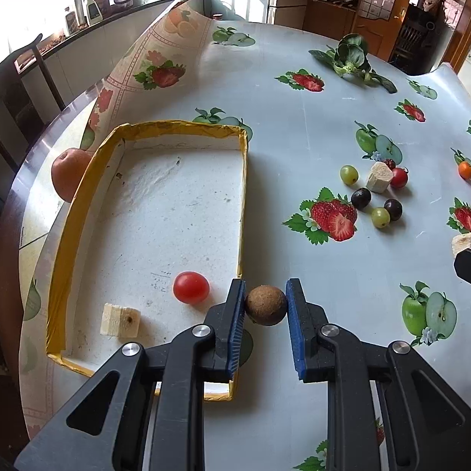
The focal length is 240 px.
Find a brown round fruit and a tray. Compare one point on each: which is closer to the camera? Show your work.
Brown round fruit: at (266, 302), depth ≈ 10.6 cm
Tray: at (156, 210), depth ≈ 25.6 cm
Compare the depths: 10.6 < 25.6
Closer: brown round fruit
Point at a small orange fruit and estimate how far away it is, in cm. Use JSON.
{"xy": [463, 171], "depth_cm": 32.7}
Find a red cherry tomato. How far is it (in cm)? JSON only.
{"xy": [190, 287], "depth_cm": 19.4}
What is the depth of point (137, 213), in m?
0.251
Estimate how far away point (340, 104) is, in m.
0.359
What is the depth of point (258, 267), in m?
0.237
